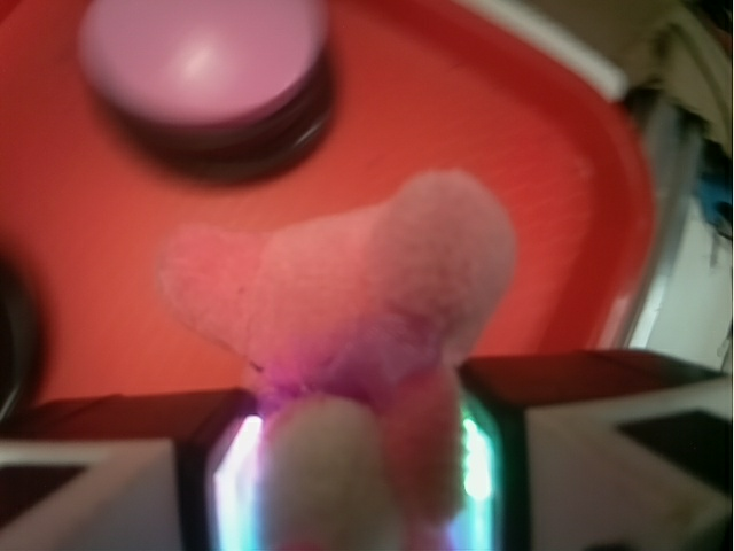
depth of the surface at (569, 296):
5.9 inches.
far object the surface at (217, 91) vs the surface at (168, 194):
The surface at (168, 194).
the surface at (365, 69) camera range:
5.9 inches.
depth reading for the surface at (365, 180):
5.7 inches.
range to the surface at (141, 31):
4.1 inches.
